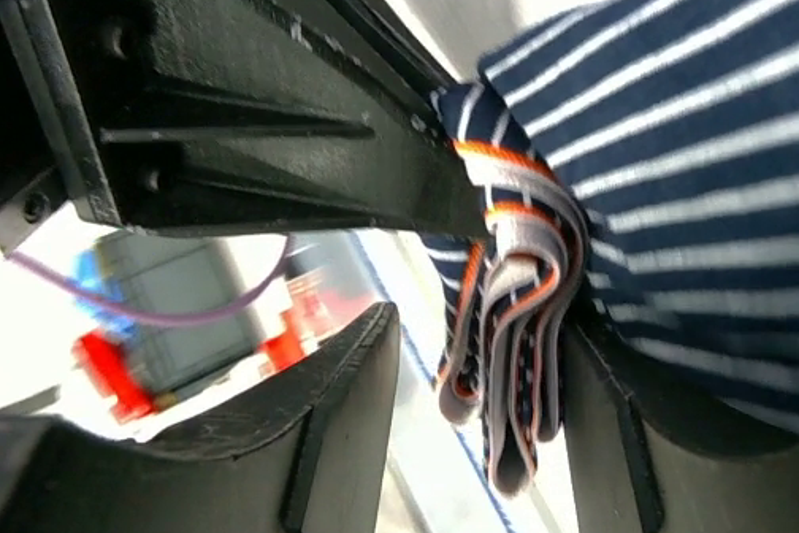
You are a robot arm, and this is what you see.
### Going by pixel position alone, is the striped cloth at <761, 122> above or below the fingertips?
above

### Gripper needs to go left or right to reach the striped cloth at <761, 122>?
right

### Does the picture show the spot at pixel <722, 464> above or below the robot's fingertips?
below

